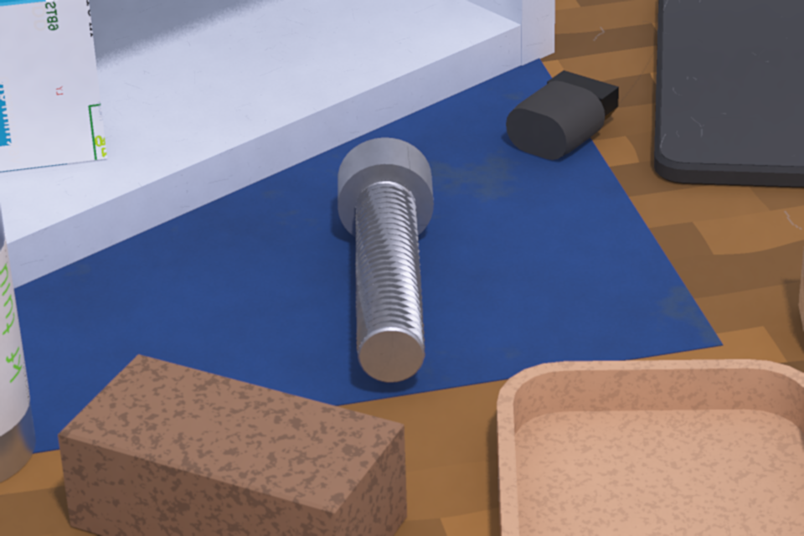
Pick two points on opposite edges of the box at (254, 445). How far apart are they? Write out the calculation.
Physical span: about 9.1 cm
Opposite edges: (59, 445), (404, 445)
Apparent span = 404 - 59 = 345 px
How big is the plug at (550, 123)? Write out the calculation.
Physical span: about 4.0 cm
Opposite edges: (519, 148), (602, 82)
Apparent span = sqrt((602 - 519)^2 + (148 - 82)^2) = 106 px
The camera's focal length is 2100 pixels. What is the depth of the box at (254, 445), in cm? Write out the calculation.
Depth = focal length * physical span / apparent span = 2100 * 9.1 / 345 = 55.4 cm
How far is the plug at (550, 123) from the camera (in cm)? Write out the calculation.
Depth = focal length * physical span / apparent span = 2100 * 4.0 / 106 = 79.2 cm
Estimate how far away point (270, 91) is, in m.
0.744
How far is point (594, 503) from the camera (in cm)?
56.6
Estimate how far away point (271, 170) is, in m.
0.727
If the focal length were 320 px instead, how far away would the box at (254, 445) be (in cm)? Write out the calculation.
Depth = focal length * physical span / apparent span = 320 * 9.1 / 345 = 8.4 cm
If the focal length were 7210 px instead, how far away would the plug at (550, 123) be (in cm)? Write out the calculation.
Depth = focal length * physical span / apparent span = 7210 * 4.0 / 106 = 272.1 cm
